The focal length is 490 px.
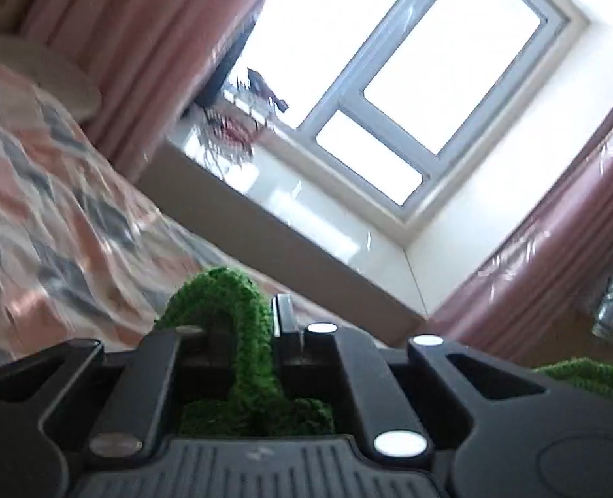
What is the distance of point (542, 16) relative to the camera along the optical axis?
2320mm

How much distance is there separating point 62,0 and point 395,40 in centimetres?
169.0

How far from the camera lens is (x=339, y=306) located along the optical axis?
7.167 ft

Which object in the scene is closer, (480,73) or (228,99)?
(228,99)

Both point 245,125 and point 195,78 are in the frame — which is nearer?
point 195,78

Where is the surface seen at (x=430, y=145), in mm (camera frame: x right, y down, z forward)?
(724, -584, 2707)

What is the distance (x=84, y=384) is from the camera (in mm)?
79

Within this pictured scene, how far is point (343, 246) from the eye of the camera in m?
2.25

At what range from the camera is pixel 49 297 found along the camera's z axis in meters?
0.78

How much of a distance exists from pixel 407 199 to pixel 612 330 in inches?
57.35

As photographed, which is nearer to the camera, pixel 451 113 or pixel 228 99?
pixel 228 99

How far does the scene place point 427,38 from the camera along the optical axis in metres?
2.41

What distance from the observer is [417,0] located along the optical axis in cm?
229.2

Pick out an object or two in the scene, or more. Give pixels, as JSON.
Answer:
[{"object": "green knitted garment", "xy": [234, 314]}, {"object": "window", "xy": [414, 33]}]

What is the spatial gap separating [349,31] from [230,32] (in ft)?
3.32

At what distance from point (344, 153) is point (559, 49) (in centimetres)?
143.1

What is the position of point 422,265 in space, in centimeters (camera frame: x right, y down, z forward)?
(63.8, 10.0, 262.6)

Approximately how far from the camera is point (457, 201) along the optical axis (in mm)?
2646
